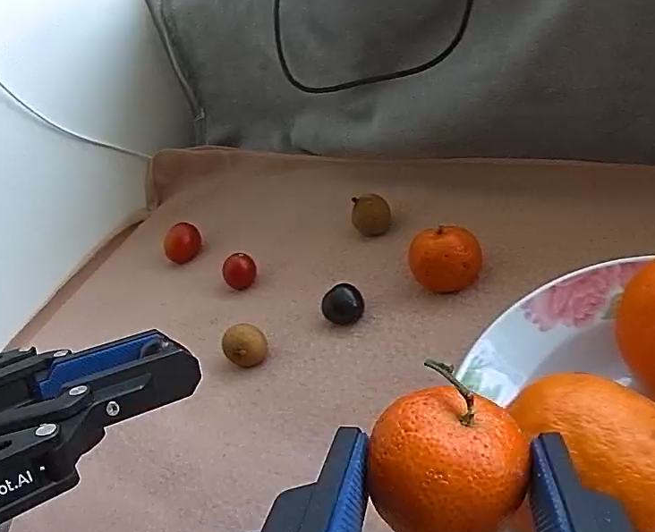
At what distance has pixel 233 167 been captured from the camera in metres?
0.520

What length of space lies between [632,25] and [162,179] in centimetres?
44.8

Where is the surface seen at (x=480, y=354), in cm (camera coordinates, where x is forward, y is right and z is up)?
(22.6, 6.5, -3.8)

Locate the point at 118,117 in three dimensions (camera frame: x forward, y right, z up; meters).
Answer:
(0.512, -0.213, 0.147)

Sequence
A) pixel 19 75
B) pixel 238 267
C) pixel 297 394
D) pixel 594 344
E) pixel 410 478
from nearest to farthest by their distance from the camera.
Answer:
pixel 410 478 < pixel 594 344 < pixel 297 394 < pixel 238 267 < pixel 19 75

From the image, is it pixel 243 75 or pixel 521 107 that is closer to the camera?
pixel 521 107

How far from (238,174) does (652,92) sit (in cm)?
36.7

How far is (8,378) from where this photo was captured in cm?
19.7

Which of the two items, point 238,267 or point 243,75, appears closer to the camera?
point 238,267

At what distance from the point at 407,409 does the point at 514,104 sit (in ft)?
0.858

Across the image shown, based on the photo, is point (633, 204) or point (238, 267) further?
point (238, 267)

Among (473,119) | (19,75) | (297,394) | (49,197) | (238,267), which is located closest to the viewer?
(297,394)

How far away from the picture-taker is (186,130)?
22.64 inches

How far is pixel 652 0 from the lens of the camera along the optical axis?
233 mm

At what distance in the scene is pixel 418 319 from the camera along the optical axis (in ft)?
0.980

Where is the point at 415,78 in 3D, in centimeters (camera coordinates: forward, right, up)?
(36.4, 5.7, 13.0)

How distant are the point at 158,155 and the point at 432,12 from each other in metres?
0.318

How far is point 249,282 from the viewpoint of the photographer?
0.382 m

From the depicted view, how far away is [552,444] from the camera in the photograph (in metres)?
0.102

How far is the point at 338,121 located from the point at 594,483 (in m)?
0.367

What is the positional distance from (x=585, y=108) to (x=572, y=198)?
0.199 ft

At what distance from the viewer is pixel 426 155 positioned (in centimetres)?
39.2

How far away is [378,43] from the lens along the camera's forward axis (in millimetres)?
365
